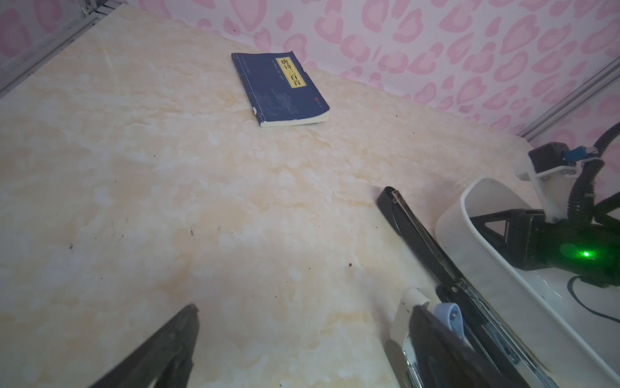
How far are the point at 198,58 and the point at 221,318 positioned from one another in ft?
1.33

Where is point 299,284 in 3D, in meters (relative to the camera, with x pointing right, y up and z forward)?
(-0.002, -0.091, 0.233)

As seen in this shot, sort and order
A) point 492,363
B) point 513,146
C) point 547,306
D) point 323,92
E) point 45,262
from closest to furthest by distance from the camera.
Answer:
point 45,262 → point 547,306 → point 492,363 → point 323,92 → point 513,146

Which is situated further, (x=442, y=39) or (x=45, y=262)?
(x=442, y=39)

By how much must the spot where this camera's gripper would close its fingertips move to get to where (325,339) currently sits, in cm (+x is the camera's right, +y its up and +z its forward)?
(2.4, -8.3, 11.8)

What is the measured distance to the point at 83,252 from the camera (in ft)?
0.63

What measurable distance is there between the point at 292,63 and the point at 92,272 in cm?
43.6

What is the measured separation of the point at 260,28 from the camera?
1.584 ft

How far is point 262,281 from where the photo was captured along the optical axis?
223 millimetres

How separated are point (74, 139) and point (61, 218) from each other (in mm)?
95

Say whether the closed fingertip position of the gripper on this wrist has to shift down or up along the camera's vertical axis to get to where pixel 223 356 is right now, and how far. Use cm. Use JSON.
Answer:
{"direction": "down", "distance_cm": 7.7}

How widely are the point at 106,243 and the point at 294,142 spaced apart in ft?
0.84

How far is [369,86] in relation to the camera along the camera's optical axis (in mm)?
547

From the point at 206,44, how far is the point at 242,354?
0.49m

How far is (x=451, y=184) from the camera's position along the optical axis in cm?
42.1

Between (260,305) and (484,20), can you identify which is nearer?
(260,305)

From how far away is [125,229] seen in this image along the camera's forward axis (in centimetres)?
21.0

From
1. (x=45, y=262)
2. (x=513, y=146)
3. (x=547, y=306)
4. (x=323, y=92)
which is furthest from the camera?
(x=513, y=146)

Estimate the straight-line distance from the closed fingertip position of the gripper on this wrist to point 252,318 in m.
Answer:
0.13

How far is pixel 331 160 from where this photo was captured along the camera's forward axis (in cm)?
35.4

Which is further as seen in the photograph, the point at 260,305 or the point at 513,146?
the point at 513,146

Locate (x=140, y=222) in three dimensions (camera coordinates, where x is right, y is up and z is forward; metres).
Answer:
(-0.162, -0.027, 0.218)

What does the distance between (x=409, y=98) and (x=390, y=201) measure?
1.450 feet

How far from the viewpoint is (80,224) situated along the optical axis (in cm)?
20.2

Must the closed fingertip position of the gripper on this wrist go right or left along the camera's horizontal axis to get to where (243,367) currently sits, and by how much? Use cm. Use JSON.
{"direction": "left", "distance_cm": 4.8}

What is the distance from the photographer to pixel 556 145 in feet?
0.87

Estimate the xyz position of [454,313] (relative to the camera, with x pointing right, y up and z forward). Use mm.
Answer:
(158, -115, 223)
